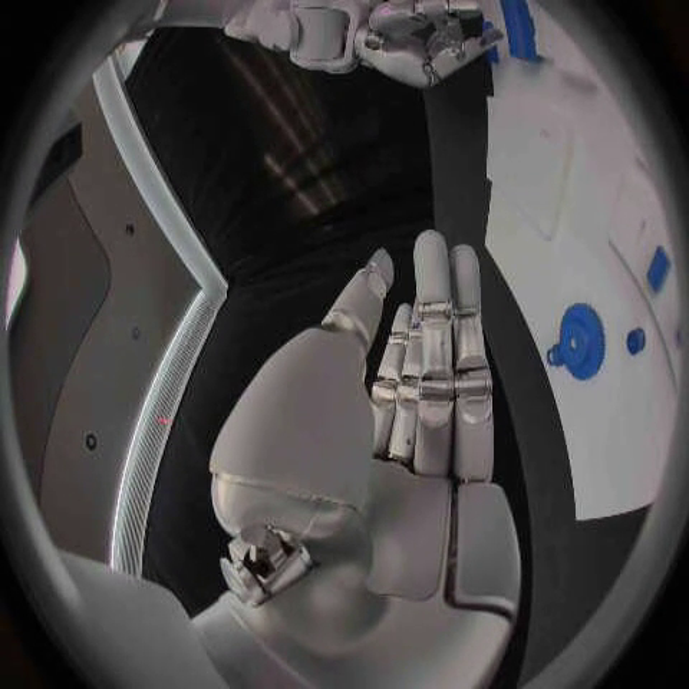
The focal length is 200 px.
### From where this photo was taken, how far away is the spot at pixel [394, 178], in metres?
Approx. 0.95 metres.

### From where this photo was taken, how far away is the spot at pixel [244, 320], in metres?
Approx. 1.37 metres.

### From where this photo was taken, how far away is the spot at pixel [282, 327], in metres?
Approx. 1.16 metres.

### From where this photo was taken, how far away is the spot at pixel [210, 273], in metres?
Approx. 1.55 metres.

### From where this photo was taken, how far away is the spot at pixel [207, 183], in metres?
Approx. 1.06 metres.

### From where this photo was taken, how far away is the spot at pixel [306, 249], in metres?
Approx. 1.40 metres.

